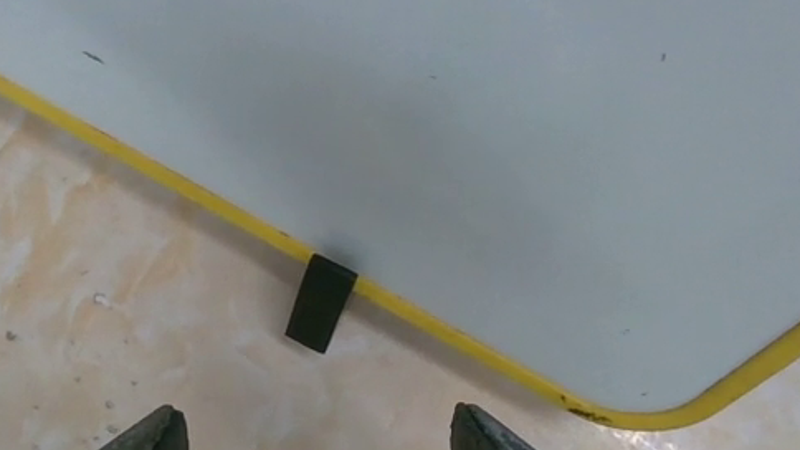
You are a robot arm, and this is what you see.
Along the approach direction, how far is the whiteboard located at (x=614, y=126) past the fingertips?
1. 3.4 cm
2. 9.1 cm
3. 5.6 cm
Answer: 1.
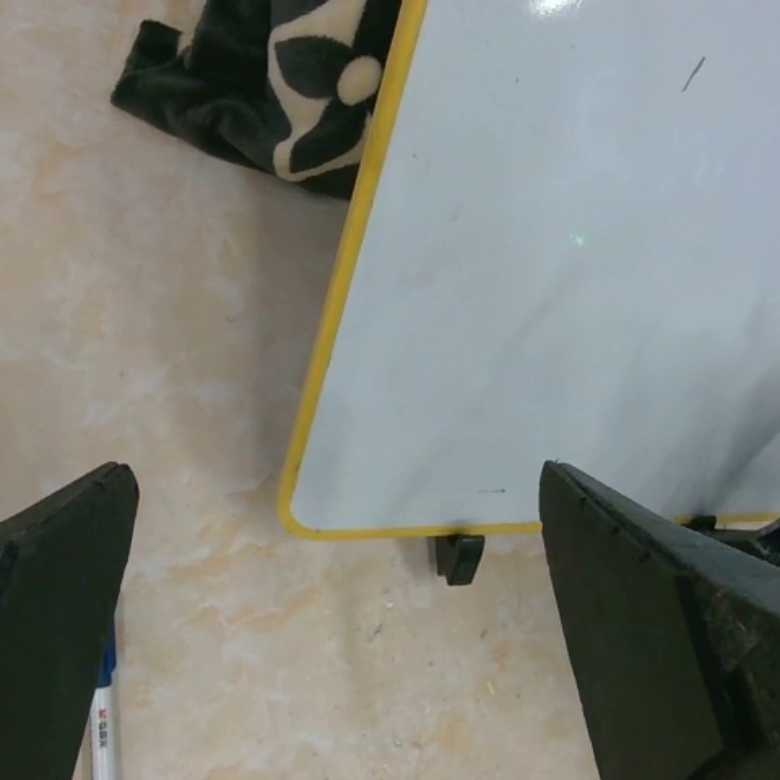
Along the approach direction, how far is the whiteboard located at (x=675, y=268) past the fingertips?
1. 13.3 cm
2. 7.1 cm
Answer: 1.
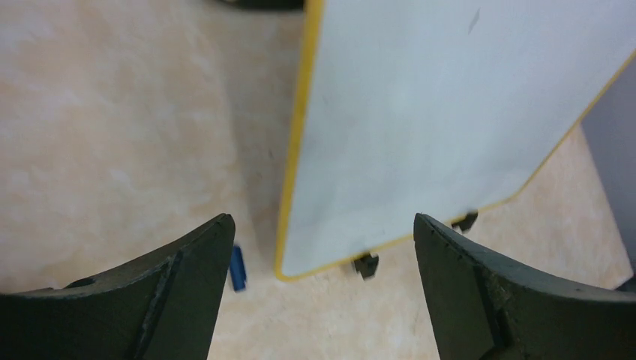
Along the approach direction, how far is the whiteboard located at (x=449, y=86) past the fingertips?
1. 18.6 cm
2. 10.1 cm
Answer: 2.
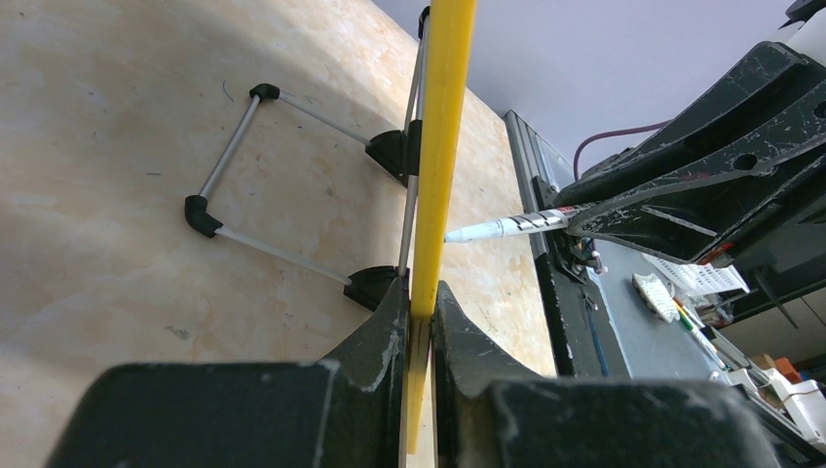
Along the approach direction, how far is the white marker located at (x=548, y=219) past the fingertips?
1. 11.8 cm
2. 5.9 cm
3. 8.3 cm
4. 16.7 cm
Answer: 2.
